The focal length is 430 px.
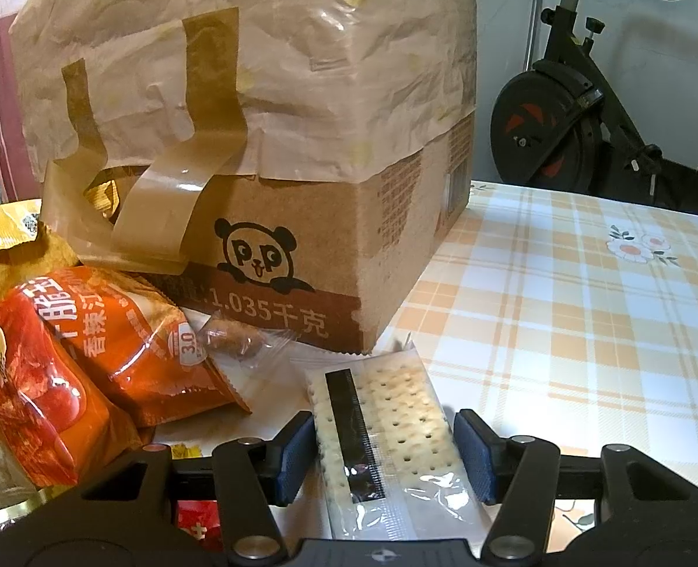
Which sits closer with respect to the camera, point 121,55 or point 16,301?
point 16,301

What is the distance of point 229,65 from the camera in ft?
0.48

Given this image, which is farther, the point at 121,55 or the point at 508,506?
the point at 121,55

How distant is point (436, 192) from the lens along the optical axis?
0.808ft

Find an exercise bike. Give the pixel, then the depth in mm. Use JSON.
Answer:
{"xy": [621, 123], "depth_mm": 904}

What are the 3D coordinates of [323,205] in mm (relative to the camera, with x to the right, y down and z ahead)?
(-10, -30, 166)

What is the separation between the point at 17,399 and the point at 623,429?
0.754ft

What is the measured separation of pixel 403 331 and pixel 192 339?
0.10m

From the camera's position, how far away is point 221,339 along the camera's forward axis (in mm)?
206

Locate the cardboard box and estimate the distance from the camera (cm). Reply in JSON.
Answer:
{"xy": [295, 134], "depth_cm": 15.2}

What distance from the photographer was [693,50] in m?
0.80

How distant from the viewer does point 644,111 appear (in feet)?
3.41

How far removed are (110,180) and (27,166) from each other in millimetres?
521

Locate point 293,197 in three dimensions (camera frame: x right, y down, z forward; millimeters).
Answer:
(-22, -34, 169)

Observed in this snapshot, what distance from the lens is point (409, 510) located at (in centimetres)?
10.6

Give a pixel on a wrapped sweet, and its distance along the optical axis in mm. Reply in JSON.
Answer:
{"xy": [230, 338], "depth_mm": 204}

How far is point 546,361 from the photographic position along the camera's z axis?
18.9cm

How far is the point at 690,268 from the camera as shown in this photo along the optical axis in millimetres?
250

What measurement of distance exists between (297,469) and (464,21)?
0.836 ft

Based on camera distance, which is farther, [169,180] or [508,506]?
[169,180]
